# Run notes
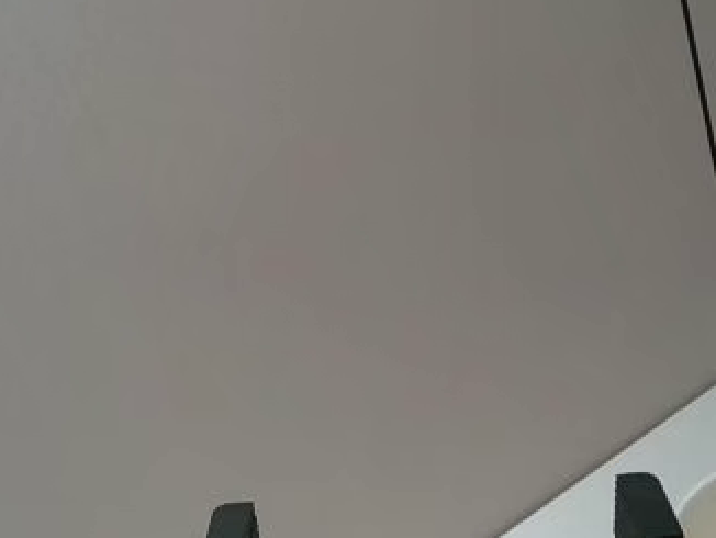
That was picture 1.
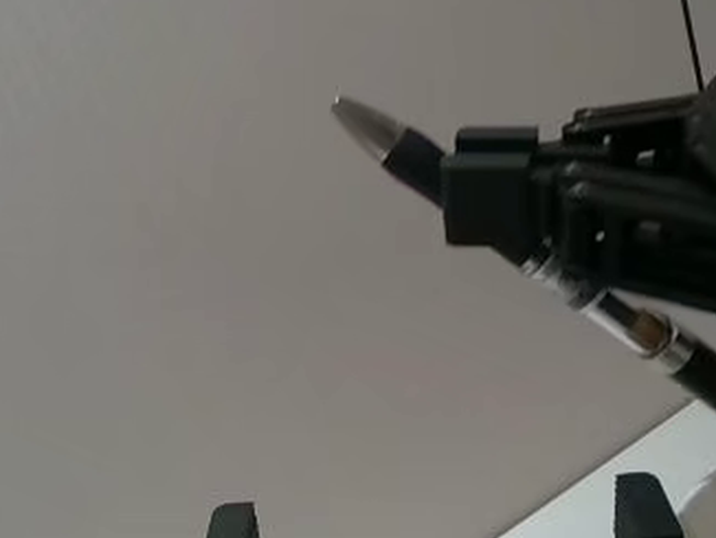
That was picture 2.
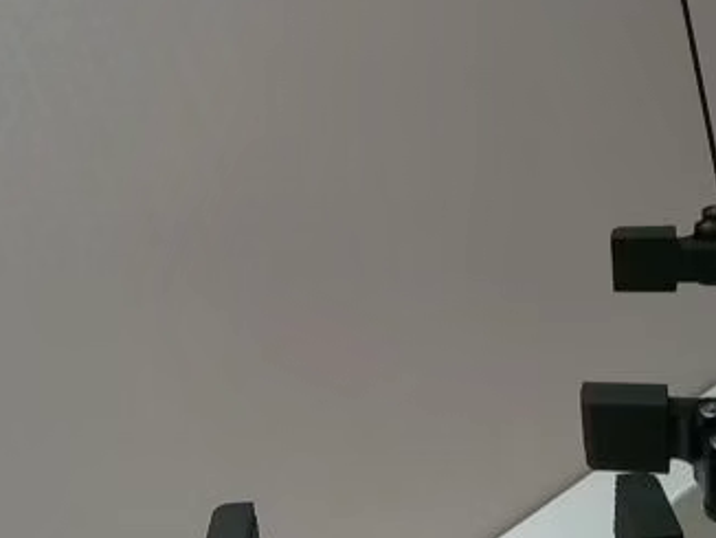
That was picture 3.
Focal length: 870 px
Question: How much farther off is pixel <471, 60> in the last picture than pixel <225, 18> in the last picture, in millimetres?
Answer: 53 mm.

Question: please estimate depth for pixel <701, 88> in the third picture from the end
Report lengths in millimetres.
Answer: 454 mm.

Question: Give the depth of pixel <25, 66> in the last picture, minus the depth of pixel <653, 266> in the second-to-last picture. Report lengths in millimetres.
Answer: 145 mm.

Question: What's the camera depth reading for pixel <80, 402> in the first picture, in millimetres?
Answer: 329 mm.

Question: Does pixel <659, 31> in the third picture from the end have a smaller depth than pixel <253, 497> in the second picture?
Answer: Nope.

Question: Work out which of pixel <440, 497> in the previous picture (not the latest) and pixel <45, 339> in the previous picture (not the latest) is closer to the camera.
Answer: Pixel <45, 339> in the previous picture (not the latest).

